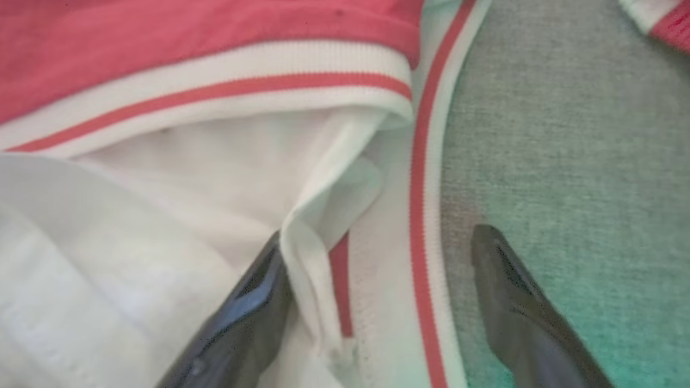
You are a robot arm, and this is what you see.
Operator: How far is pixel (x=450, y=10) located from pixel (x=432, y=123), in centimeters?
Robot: Approx. 3.5 cm.
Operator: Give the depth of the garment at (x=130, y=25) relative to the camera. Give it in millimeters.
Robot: Approx. 116 mm.
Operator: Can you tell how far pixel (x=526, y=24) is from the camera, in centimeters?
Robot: Approx. 11.7 cm.
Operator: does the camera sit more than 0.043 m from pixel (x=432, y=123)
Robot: Yes.
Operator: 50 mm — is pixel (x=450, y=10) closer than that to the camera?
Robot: No.
